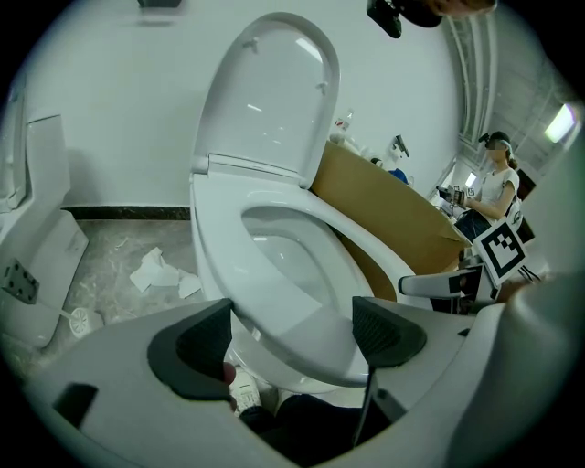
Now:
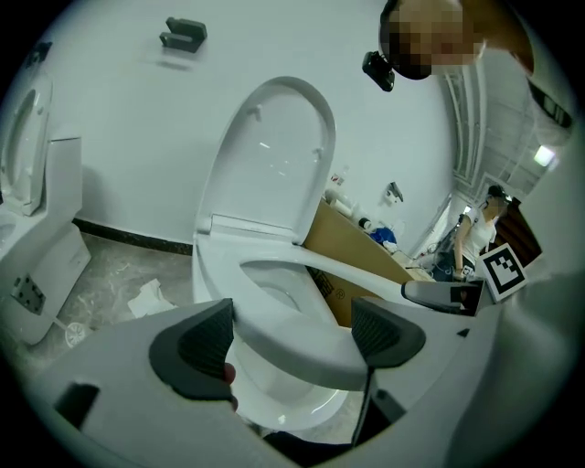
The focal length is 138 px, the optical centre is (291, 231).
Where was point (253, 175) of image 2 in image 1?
[252, 109]
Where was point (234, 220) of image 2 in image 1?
[234, 160]
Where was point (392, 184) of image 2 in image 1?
[398, 137]
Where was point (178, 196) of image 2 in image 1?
[171, 155]
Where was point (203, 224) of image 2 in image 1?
[199, 163]
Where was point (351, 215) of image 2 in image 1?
[361, 155]
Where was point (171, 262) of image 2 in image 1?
[171, 229]
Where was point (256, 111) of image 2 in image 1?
[252, 45]
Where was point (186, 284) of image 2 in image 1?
[189, 248]
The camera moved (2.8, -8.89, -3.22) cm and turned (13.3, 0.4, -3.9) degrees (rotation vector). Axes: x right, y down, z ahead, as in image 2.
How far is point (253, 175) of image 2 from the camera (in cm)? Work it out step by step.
Match in image 1: (252, 109)
Lens distortion: too large to triangulate
Estimated depth: about 39.2 cm
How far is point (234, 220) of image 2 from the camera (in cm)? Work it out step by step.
Match in image 1: (234, 160)
Lens distortion: too large to triangulate
Estimated depth: about 40.9 cm
